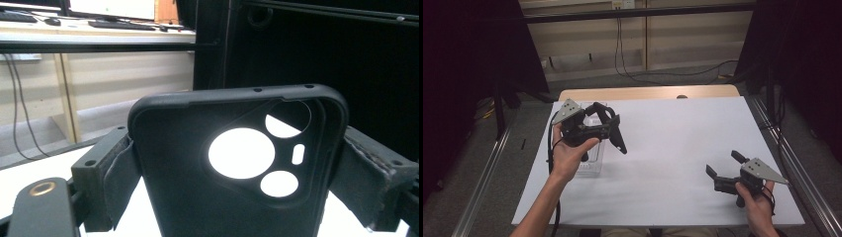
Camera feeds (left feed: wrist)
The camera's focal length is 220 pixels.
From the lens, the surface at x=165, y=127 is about 7.9 centimeters away.
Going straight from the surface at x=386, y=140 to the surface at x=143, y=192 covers 122.3 centimeters.
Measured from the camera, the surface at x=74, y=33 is 118.0 centimeters away.
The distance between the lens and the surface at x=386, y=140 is 106.2 centimeters.
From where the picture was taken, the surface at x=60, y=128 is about 145.6 centimeters away.
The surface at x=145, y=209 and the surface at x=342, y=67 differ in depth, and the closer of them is the surface at x=145, y=209.
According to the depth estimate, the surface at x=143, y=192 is 34.7 centimeters from the camera.
